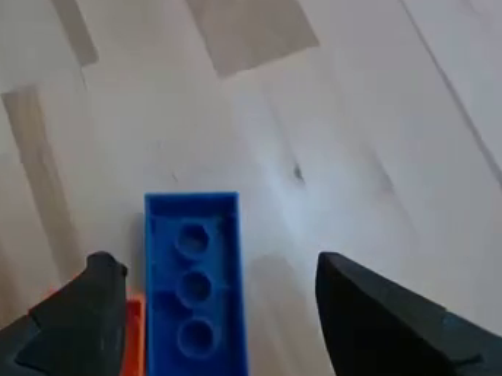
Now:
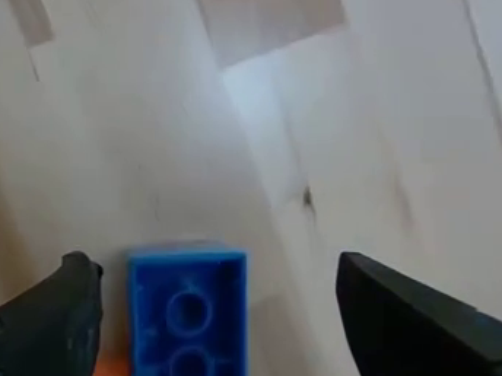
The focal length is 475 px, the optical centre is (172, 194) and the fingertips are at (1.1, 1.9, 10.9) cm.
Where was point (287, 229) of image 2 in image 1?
[281, 195]
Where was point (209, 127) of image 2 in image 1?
[213, 119]
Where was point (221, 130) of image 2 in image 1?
[222, 121]
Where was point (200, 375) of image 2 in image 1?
[204, 293]
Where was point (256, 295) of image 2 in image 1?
[256, 250]
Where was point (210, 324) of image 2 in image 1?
[212, 252]
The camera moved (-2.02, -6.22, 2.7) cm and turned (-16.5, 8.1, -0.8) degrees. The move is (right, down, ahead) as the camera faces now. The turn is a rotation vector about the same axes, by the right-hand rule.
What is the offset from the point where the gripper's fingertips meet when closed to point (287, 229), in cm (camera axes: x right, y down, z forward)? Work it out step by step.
In image 1: (281, 195)
Lens distortion: small
With the camera's turn undone = (281, 195) rotated by (16.5, -8.1, 0.8) degrees = (216, 57)
Disparity in y = 57 − 229 = -172 px
Pixels from centre = 57 − 194 = -137 px
Depth = (focal length × move down − pixels from centre × move ahead) / disparity = (475 × (-6.22) − (-137) × 2.7) / (-172) = (-2954.5 − (-369.9)) / (-172) = -2584.6 / (-172) = 15.0 cm
Right of the camera = (x − centre x) × depth / focal length = (287 − 172) × 15.0 / 475 = 3.6 cm
Down from the camera = (y − centre y) × depth / focal length = (229 − 194) × 15.0 / 475 = 1.1 cm
From the fingertips = (right, down, depth) − fingertips = (3.6, 1.1, 15.0) − (1.1, 1.9, 10.9) = (2.5, -0.8, 4.1) cm
Between the fingers? no
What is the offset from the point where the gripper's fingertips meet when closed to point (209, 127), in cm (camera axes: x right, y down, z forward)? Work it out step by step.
In image 1: (213, 119)
Lens distortion: small
With the camera's turn undone = (213, 119) rotated by (16.5, -8.1, 0.8) degrees = (148, -32)
Disparity in y = -32 − 127 = -159 px
Pixels from centre = -32 − 194 = -226 px
Depth = (focal length × move down − pixels from centre × move ahead) / disparity = (475 × (-6.22) − (-226) × 2.7) / (-159) = (-2954.5 − (-610.2)) / (-159) = -2344.3 / (-159) = 14.7 cm
Right of the camera = (x − centre x) × depth / focal length = (209 − 172) × 14.7 / 475 = 1.1 cm
Down from the camera = (y − centre y) × depth / focal length = (127 − 194) × 14.7 / 475 = -2.1 cm
From the fingertips = (right, down, depth) − fingertips = (1.1, -2.1, 14.7) − (1.1, 1.9, 10.9) = (0.0, -4.0, 3.8) cm
Between the fingers? no
